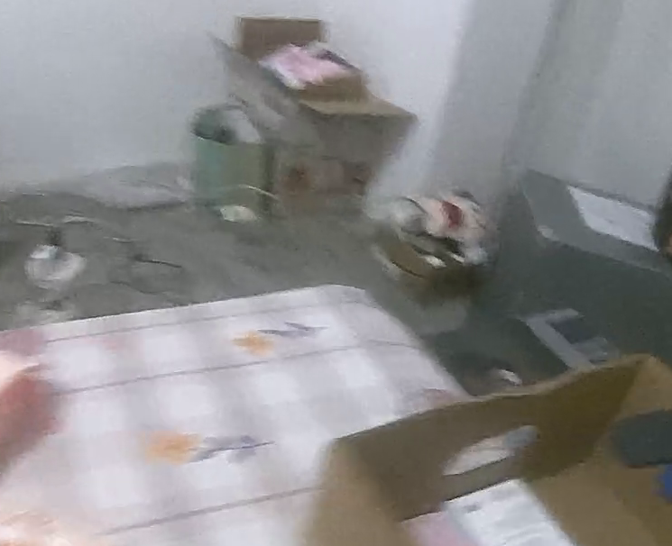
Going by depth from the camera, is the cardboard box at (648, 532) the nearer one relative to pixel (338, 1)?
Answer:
Yes
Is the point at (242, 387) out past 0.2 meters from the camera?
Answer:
Yes
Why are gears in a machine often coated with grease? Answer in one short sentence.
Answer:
Grease reduces friction and wear between the gear teeth.
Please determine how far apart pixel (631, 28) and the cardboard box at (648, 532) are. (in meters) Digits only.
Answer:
1.41
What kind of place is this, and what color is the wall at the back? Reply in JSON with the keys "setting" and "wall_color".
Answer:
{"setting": "cluttered indoor room", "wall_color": "white"}
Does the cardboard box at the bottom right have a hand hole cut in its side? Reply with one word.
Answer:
Yes
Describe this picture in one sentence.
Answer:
A blurry view of a cluttered room shows a pale checked surface with a floral pattern, an open cardboard box in front, and more boxes and loose items along the wall behind.
